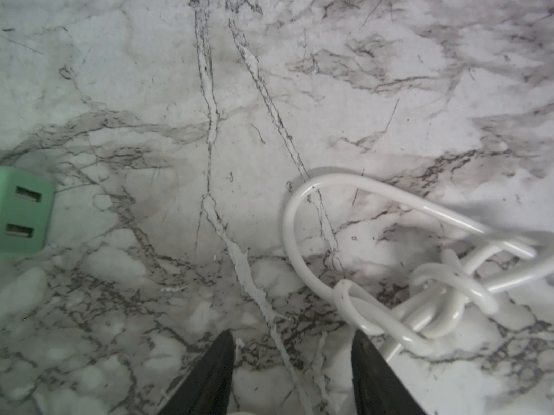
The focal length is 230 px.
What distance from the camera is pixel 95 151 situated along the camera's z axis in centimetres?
13.5

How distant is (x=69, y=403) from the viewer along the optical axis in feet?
0.353

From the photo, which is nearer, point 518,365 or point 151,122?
point 518,365

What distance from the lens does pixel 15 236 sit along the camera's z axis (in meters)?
0.115

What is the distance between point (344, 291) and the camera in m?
0.101

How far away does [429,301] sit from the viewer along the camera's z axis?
0.094 m

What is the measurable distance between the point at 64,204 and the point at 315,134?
0.139m

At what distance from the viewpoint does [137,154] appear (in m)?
0.132

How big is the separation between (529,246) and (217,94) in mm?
170

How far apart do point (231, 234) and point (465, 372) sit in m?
0.120

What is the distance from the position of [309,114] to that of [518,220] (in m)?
0.116

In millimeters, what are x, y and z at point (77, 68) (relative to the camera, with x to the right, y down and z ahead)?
(-120, -79, 148)

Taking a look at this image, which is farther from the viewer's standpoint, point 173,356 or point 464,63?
point 464,63

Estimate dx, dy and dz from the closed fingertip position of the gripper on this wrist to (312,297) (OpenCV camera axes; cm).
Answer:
(1.2, -1.2, 1.4)

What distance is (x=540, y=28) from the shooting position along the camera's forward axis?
0.428 ft

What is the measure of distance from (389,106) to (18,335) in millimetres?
216

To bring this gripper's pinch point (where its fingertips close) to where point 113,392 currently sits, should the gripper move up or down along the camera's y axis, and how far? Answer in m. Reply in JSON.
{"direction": "down", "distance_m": 0.026}

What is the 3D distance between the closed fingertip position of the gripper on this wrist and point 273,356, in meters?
0.016

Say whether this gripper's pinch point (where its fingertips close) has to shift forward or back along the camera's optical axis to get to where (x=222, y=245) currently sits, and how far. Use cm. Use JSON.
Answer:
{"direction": "forward", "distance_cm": 2.3}

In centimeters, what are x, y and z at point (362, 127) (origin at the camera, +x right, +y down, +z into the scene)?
(4.7, -4.1, 12.5)

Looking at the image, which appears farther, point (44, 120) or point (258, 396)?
point (44, 120)

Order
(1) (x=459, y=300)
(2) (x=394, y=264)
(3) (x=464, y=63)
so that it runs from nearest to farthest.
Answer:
(1) (x=459, y=300), (2) (x=394, y=264), (3) (x=464, y=63)

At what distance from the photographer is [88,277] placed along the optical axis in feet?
0.393

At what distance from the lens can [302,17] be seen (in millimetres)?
145

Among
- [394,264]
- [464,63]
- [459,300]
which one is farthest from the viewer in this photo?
[464,63]

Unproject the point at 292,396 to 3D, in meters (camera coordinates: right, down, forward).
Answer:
(0.007, 0.077, 0.099)

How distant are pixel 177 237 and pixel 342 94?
115 mm
